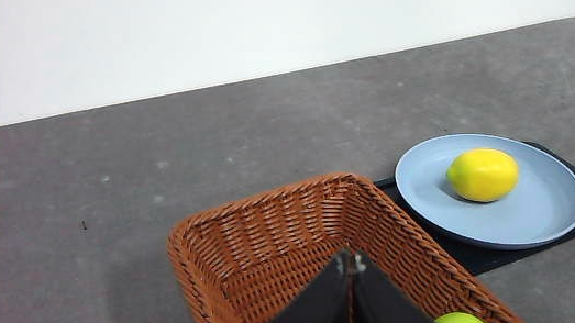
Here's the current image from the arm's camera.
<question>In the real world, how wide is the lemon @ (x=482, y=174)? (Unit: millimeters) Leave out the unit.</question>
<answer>75</answer>
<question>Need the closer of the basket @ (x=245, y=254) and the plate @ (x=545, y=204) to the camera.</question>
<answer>basket</answer>
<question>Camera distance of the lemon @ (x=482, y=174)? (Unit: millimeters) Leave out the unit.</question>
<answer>522</answer>
